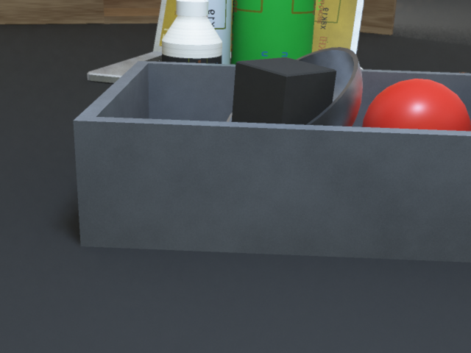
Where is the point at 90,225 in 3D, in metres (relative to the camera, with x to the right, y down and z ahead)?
(-0.083, 0.028, 0.345)

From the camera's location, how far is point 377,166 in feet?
1.078

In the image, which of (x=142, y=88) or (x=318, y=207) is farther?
(x=142, y=88)

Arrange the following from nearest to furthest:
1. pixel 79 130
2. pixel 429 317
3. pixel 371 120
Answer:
pixel 429 317, pixel 79 130, pixel 371 120

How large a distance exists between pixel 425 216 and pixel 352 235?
4.1 cm

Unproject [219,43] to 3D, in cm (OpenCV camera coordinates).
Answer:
(-1.5, -12.5, 56.6)

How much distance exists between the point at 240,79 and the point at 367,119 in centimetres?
11.4

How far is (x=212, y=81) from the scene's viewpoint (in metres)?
0.506

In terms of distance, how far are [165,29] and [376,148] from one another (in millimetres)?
719

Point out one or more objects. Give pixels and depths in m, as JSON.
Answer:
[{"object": "block", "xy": [281, 91], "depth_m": 0.358}]

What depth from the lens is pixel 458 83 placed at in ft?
1.647

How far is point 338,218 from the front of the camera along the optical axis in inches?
13.36

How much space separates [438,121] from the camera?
41.5 centimetres

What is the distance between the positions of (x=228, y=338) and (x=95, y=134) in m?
0.132

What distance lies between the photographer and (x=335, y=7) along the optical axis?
35.96 inches

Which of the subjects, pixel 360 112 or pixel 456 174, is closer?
pixel 456 174

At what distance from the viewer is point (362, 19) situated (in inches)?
56.35

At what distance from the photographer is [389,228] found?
34.1 cm
